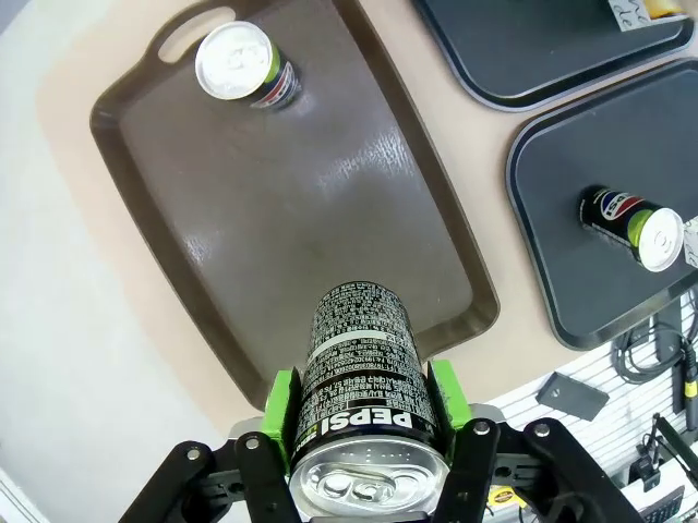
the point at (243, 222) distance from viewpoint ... 378 millimetres.
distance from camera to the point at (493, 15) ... 298 millimetres.
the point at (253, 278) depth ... 397 millimetres.
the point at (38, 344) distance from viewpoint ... 468 millimetres.
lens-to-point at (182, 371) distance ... 450 millimetres.
